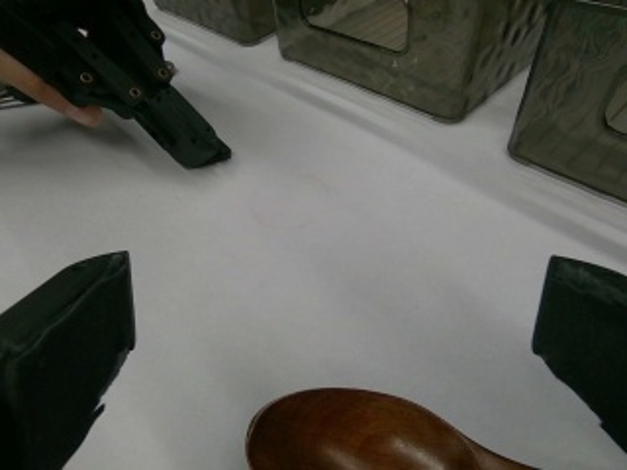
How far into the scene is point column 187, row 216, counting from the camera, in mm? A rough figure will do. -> 213 mm
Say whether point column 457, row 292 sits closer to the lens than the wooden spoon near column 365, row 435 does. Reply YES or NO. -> NO
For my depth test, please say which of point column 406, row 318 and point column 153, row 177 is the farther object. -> Point column 153, row 177
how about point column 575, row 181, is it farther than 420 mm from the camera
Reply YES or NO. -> NO
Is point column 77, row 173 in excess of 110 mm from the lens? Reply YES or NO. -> YES
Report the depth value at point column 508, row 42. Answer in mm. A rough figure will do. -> 234 mm
